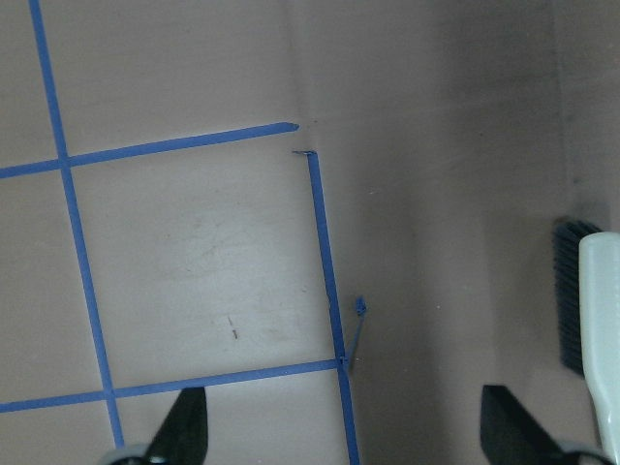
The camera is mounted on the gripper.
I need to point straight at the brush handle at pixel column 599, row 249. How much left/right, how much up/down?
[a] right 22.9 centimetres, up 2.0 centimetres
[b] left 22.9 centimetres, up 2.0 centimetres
[a] right 22.9 centimetres, up 2.0 centimetres
